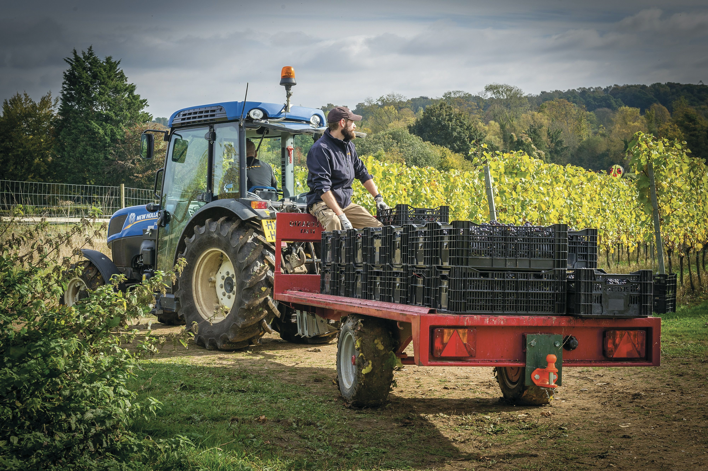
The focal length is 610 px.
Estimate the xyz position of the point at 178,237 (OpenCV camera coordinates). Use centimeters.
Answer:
(-228, 3, 791)

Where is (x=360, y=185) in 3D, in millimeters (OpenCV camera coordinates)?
(151, -1198, 14656)

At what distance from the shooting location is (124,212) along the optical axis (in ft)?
30.8

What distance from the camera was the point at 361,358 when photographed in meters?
4.42

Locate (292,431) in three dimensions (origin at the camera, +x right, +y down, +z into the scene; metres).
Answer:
(-0.42, 1.32, 4.10)

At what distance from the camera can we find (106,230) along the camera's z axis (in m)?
7.18

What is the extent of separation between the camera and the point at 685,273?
51.6 ft

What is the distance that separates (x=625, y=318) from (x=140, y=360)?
3.02 metres

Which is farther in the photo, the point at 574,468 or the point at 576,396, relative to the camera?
the point at 576,396

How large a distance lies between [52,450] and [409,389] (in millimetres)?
3268

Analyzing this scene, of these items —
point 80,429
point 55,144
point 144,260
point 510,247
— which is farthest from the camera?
point 55,144

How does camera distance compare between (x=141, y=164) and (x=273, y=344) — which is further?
(x=141, y=164)

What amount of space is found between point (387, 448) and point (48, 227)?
205 inches

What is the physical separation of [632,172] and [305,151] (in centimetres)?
591

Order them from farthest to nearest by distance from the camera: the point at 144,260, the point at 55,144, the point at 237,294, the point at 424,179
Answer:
the point at 55,144
the point at 424,179
the point at 144,260
the point at 237,294

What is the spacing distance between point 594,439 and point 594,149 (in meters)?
77.5

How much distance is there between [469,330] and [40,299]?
248 cm

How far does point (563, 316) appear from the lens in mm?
3859

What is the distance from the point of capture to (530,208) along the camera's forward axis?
12602mm

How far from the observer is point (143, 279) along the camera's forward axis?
3.94m

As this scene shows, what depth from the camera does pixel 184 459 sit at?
3.16 meters

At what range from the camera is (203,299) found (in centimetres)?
739
